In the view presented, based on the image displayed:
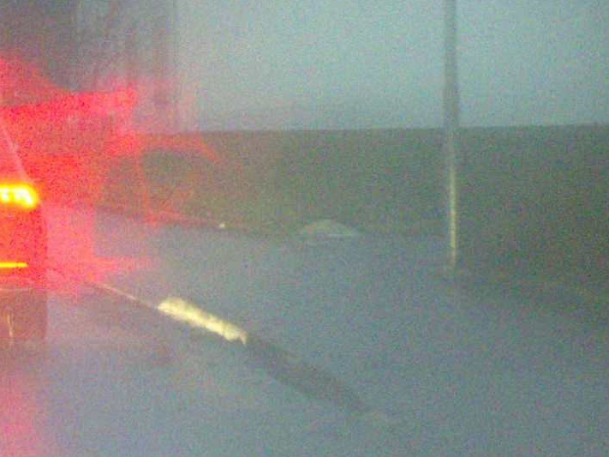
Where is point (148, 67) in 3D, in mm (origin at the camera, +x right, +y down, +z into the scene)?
(-3287, -3373, 61806)

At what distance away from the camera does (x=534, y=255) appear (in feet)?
78.7

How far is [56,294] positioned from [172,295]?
0.77 meters

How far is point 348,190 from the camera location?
3437 centimetres

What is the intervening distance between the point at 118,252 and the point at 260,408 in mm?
43124

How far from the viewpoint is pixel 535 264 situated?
2384cm

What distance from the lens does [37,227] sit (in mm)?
19199

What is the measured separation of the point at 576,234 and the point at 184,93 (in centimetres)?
4011

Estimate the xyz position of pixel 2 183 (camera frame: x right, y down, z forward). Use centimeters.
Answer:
(-198, -29, 1921)

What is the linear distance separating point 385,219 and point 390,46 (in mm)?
27872

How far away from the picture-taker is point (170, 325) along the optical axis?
19.2m

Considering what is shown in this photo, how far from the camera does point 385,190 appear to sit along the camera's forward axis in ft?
113

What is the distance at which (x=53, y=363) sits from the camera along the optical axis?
19.1 m

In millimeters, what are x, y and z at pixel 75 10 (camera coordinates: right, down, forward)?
(-4799, -4545, 61489)

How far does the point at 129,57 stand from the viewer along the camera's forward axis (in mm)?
62040

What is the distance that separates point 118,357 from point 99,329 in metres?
0.23

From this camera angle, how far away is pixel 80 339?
1913 centimetres
